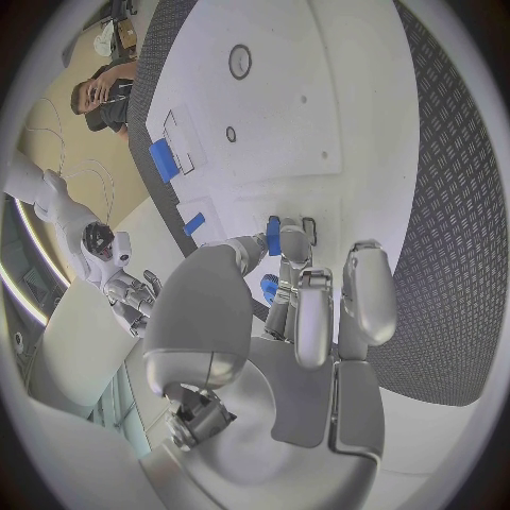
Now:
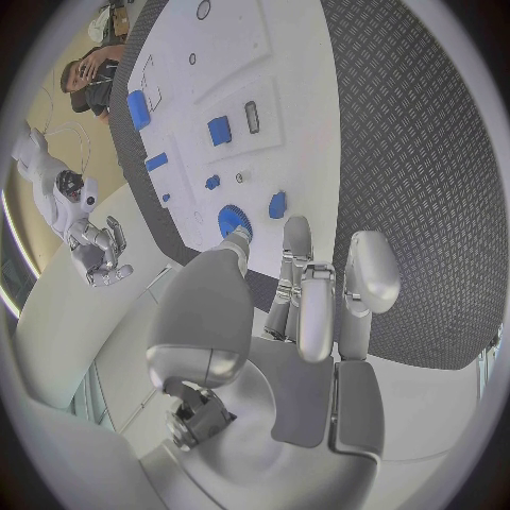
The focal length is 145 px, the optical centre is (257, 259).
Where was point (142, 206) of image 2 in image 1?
[173, 231]
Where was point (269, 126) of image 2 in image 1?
[327, 246]
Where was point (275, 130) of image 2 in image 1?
[334, 251]
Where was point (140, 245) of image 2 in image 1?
[168, 253]
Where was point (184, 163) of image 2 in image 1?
[223, 225]
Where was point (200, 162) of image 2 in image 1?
[243, 234]
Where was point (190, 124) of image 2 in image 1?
[231, 198]
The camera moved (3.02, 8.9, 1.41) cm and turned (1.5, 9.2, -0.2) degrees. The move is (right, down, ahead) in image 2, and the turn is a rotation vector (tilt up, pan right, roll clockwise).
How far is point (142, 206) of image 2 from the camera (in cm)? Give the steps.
In image 1: (173, 231)
Lens distortion: too large to triangulate
Estimated depth: about 46.3 cm
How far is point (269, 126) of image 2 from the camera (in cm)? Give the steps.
In image 1: (327, 246)
Lens distortion: too large to triangulate
Estimated depth: about 10.9 cm
